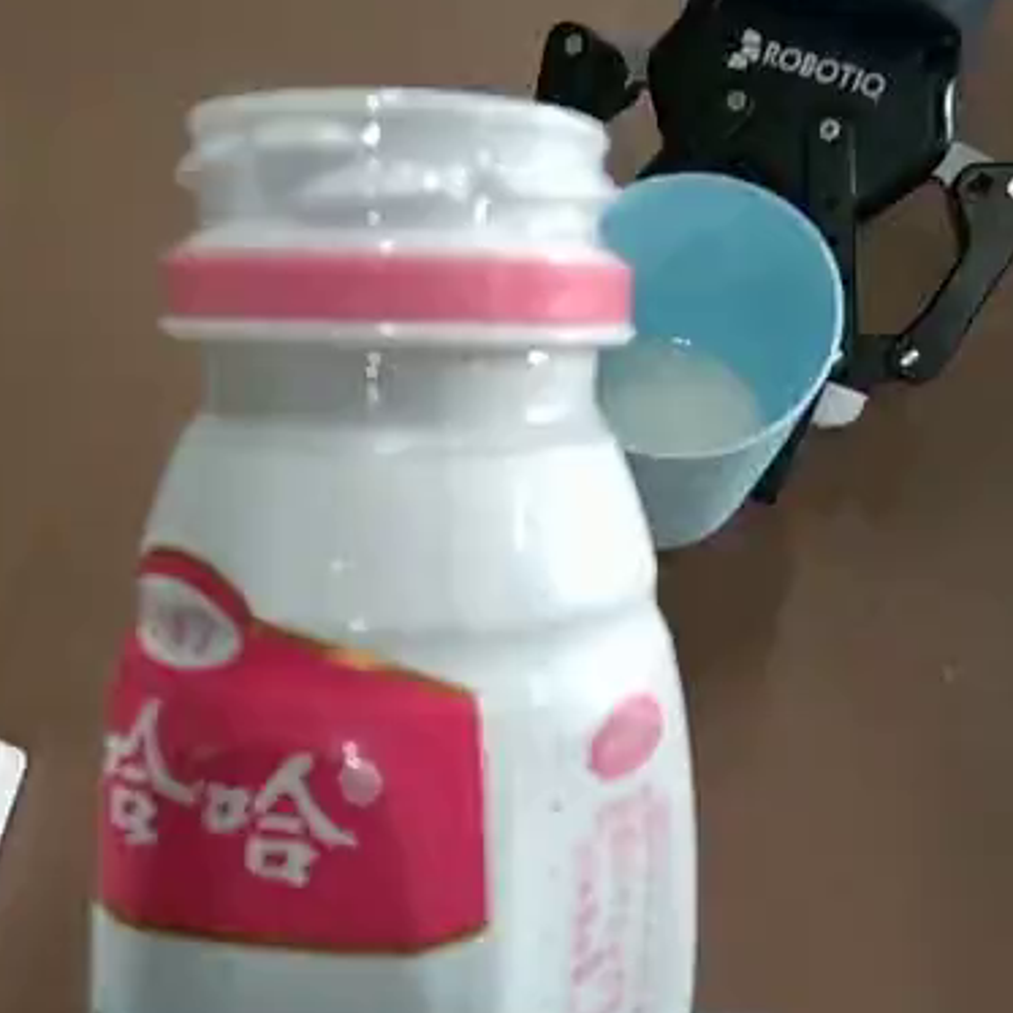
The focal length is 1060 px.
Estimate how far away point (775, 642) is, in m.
0.305
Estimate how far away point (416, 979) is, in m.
0.080
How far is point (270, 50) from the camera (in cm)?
38.2
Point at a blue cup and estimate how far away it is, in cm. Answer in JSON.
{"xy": [737, 289], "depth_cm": 28.6}
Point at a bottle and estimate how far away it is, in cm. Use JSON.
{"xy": [392, 908], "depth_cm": 7.9}
